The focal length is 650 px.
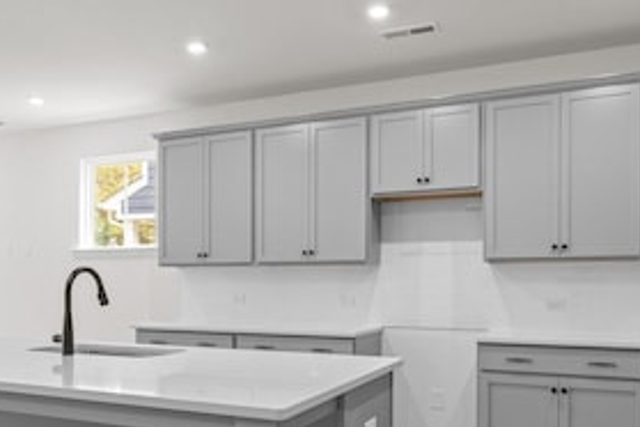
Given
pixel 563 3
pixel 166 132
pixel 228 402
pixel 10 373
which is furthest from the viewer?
pixel 166 132

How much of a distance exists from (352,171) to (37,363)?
110 inches

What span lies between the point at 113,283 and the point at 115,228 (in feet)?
1.75

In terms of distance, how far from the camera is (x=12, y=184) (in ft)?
21.2

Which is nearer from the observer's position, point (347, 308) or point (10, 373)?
point (10, 373)

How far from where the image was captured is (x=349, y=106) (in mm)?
5097

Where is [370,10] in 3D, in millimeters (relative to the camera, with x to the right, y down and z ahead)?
(268, -1107, 3797)

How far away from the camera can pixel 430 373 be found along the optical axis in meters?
4.63

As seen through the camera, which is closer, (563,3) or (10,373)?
(10,373)

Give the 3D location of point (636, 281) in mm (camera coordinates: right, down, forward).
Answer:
(1983, 450, 4186)

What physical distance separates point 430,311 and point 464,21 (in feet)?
6.36

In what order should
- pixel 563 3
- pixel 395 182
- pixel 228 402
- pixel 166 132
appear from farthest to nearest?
pixel 166 132
pixel 395 182
pixel 563 3
pixel 228 402

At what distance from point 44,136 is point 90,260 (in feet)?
4.47

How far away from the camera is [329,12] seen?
3814mm

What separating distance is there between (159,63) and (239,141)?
33.5 inches

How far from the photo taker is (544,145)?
4179mm

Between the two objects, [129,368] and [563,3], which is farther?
[563,3]

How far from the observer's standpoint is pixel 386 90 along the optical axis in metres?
5.03

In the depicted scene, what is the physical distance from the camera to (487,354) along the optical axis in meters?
3.88

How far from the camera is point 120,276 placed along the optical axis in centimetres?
582

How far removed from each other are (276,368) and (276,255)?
252 centimetres

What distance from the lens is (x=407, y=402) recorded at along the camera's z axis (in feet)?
15.3

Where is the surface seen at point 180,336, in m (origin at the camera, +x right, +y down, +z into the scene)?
(-1.09, 0.96, 4.88)
